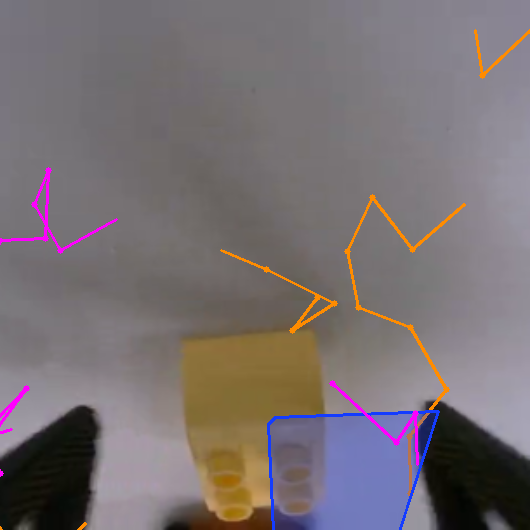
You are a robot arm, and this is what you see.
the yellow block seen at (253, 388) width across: 1.2 inches
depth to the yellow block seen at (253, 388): 3.7 inches
